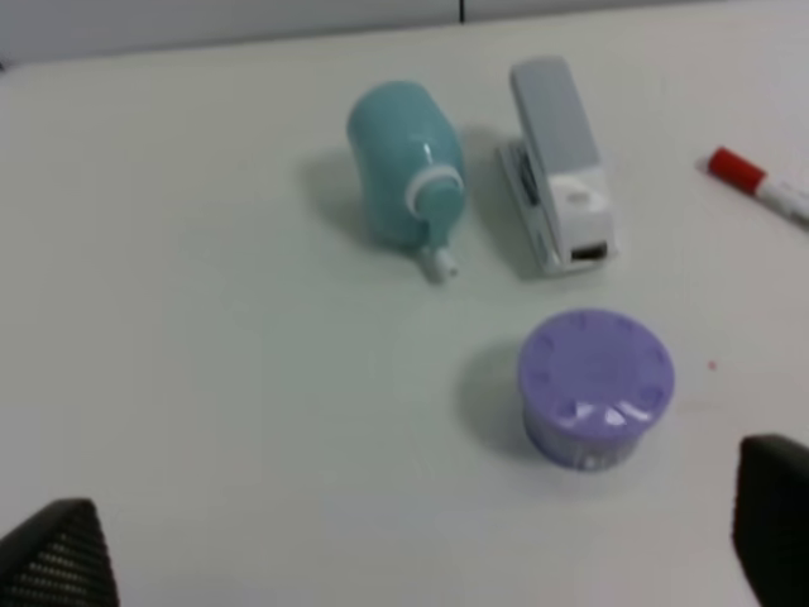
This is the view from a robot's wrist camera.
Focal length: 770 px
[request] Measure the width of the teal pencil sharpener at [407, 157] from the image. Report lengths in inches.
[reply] Around 2.5 inches.
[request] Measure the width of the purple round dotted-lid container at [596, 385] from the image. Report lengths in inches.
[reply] Around 2.8 inches.
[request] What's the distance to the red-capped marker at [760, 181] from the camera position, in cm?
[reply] Around 50.8 centimetres.
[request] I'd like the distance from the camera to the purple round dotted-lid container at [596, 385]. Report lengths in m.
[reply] Around 0.369 metres.
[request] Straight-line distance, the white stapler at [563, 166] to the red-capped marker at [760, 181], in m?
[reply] Around 0.152 metres.
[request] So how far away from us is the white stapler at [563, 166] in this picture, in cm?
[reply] Around 44.9 centimetres.
